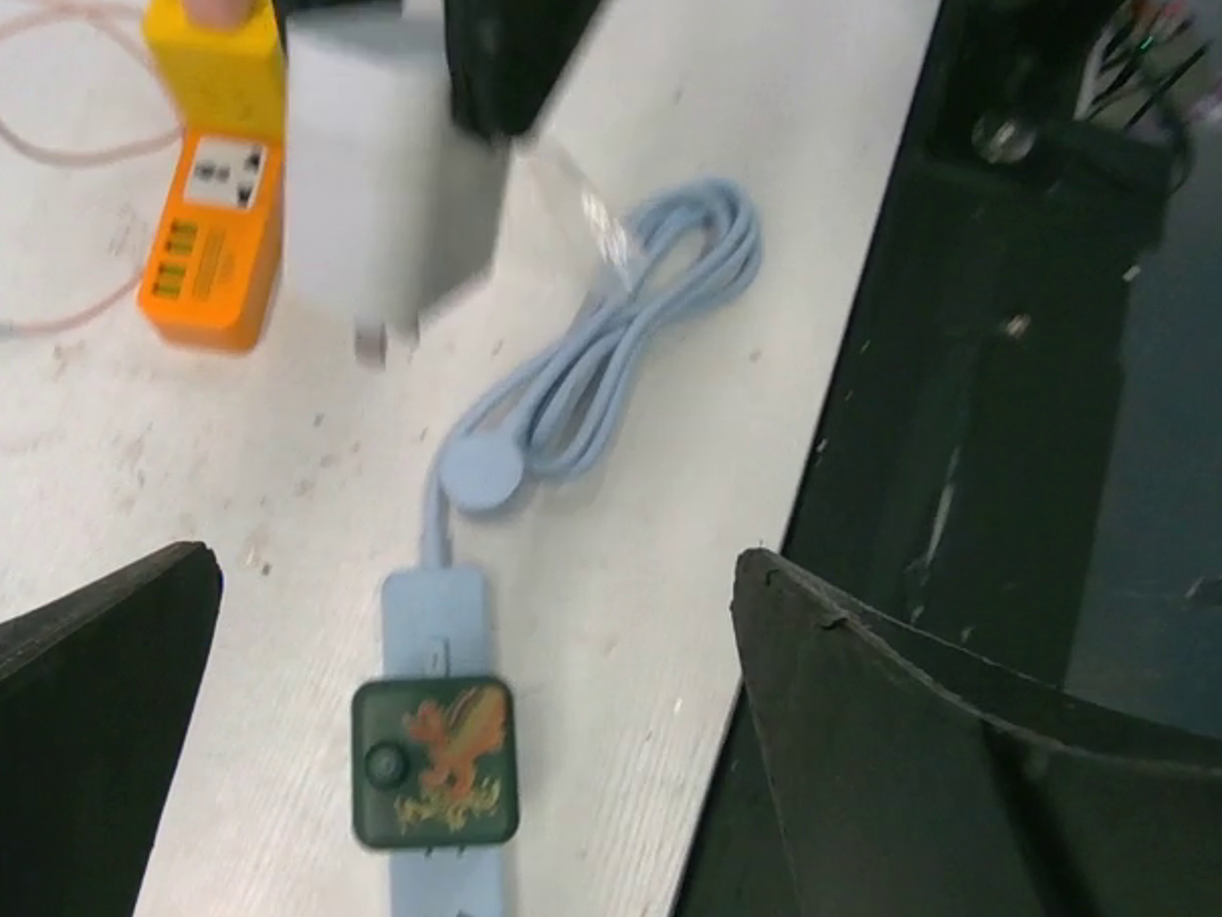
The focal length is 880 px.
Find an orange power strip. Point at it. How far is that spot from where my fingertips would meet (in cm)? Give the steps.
Where the fingertips would meet: pixel (472, 562), depth ≈ 14.9 cm
Orange power strip: pixel (207, 289), depth ≈ 39.7 cm
Forward = object depth - fingertip depth = 39.7 - 14.9 = 24.8 cm
Right of the fingertips ≈ -12.9 cm
Down from the fingertips ≈ -9.6 cm
Total distance = sqrt(forward^2 + right^2 + down^2) = sqrt(24.8^2 + (-12.9)^2 + (-9.6)^2) = 29.6 cm
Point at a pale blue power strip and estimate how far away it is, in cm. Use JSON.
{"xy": [534, 433], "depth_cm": 38.5}
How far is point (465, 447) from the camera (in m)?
0.379
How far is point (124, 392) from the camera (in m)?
0.417
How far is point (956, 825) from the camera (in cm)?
7.4
